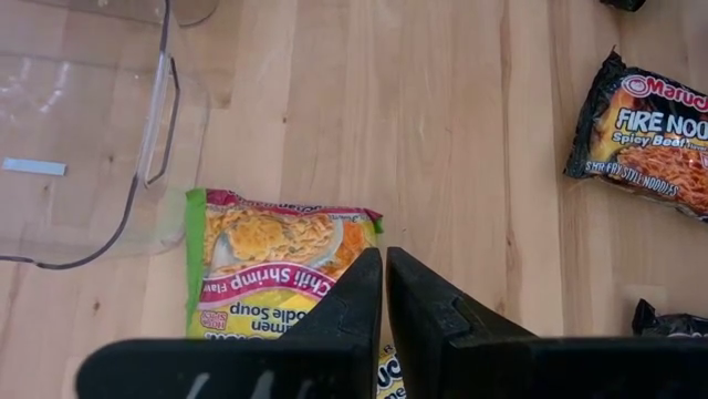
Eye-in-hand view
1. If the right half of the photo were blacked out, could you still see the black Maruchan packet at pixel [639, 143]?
no
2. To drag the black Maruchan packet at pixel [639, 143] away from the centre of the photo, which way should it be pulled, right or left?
right
